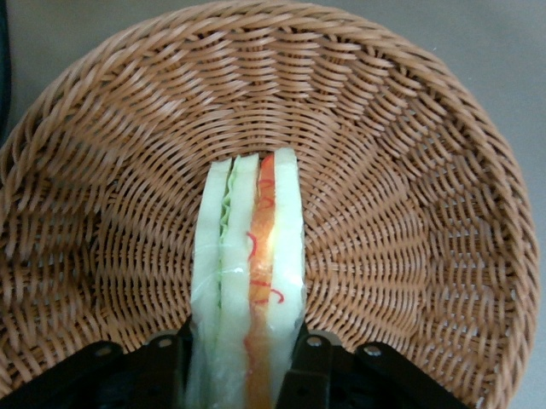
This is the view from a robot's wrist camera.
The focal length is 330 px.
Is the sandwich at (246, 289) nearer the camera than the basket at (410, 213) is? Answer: yes
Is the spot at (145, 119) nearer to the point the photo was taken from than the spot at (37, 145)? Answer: no
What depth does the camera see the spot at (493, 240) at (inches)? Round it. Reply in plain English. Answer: Depth: 7 inches.
